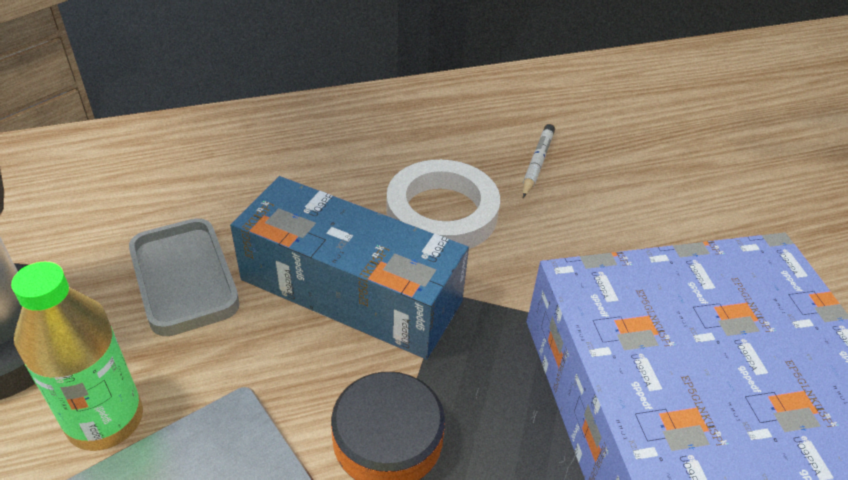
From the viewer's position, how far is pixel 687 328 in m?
0.566

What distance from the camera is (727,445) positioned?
49.6 cm

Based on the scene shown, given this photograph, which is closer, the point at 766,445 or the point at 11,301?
the point at 766,445

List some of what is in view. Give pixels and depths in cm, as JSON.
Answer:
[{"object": "tray", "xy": [183, 277], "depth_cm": 68.5}, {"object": "bottle", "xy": [74, 359], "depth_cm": 48.9}]

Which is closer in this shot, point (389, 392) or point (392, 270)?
point (389, 392)

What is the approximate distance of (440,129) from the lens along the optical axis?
868 millimetres

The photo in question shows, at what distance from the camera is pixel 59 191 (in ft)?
2.508

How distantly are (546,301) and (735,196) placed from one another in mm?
324

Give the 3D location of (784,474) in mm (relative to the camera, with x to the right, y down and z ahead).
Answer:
(234, 152, 483)

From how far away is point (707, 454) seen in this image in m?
0.491

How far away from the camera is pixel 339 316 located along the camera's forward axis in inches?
25.64

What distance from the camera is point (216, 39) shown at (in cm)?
242.0

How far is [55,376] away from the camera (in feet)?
1.621

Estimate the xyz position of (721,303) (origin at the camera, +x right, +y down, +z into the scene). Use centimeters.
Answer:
(23.4, 5.0, 58.6)

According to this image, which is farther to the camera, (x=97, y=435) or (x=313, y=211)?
(x=313, y=211)

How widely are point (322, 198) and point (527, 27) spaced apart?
2.070 metres

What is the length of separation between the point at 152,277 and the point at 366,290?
0.707 ft

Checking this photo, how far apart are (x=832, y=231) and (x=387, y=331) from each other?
48.3cm
